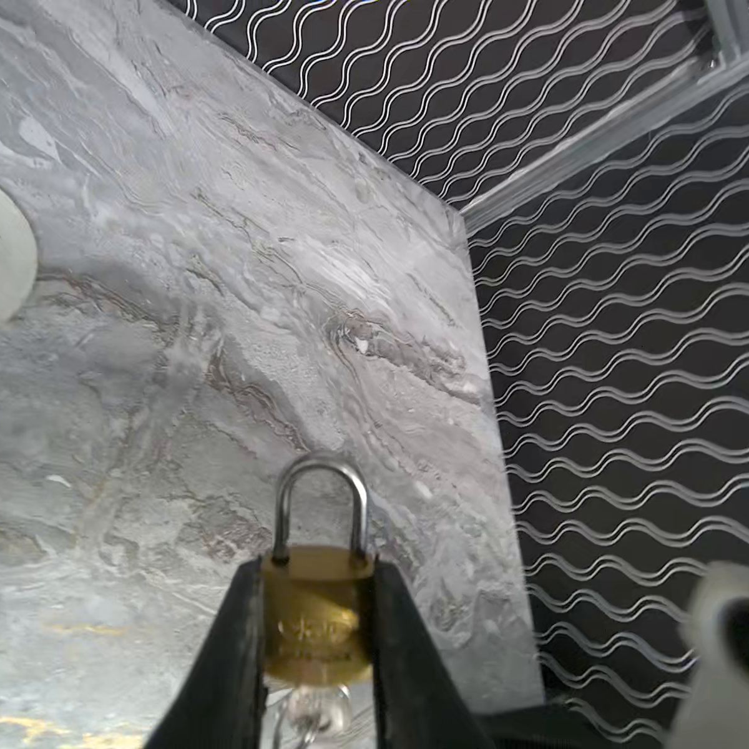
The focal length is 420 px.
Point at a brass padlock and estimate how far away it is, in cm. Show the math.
Pixel: (317, 581)
Endpoints: (261, 569), (373, 569)
Size in pixels = 373 - 261 = 112 px
Real size: about 2.3 cm
Depth = focal length * real size / size in pixels = 420 * 2.3 / 112 = 8.6 cm
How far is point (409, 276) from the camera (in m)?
0.618
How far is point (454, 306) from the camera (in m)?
0.673
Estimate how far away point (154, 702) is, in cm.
27.5
